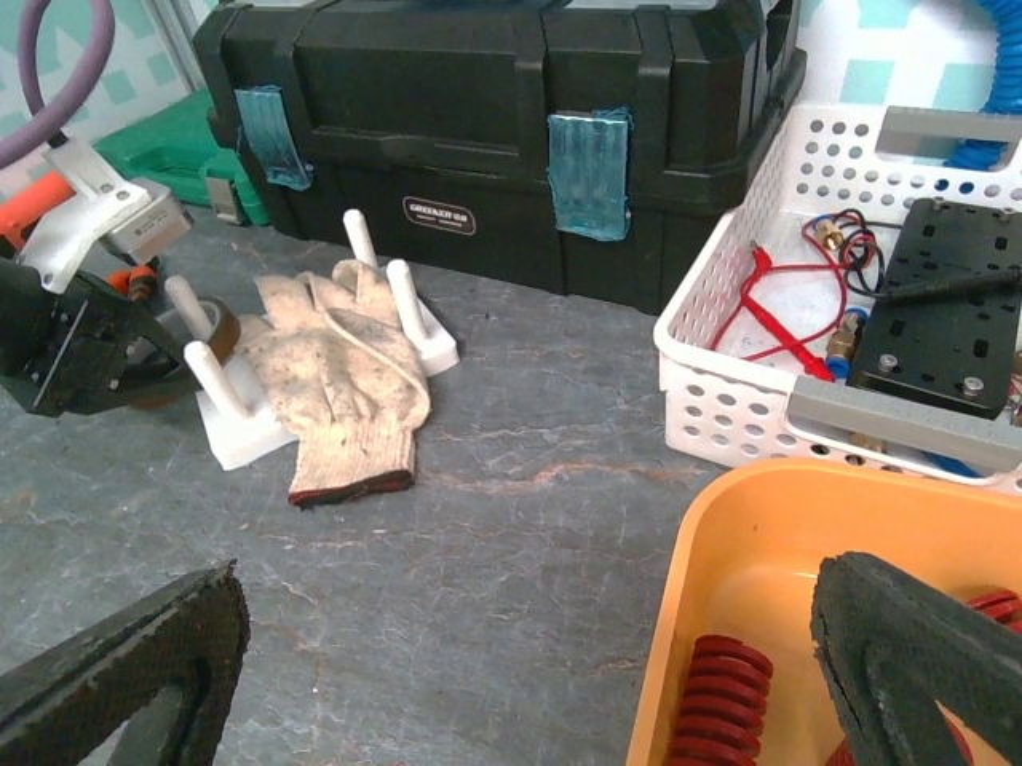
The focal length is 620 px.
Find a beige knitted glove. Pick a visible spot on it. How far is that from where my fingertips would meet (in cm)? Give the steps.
Where the fingertips would meet: at (512, 594), depth ≈ 9.6 cm
Beige knitted glove: at (336, 363), depth ≈ 38.1 cm
Ahead = object depth - fingertip depth = 38.1 - 9.6 = 28.5 cm
Right of the fingertips ≈ -10.6 cm
Down from the fingertips ≈ -4.4 cm
Total distance = √(ahead² + right² + down²) = √(28.5² + (-10.6)² + (-4.4)²) = 30.7 cm
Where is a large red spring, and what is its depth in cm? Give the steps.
Position in the image: (719, 726)
Edges: (683, 698), (762, 714)
Size in the image = √((762 - 683)² + (714 - 698)²) = 81 px
Real size ≈ 2.8 cm
Distance from the camera = focal length × real size / size in the image = 620 × 2.8 / 81 = 21.4 cm
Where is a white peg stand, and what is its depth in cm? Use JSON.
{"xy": [431, 339], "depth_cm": 40.2}
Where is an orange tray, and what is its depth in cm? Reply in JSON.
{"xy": [757, 533], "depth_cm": 26.3}
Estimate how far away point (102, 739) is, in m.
0.069
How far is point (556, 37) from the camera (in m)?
0.324
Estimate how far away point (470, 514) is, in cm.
32.0
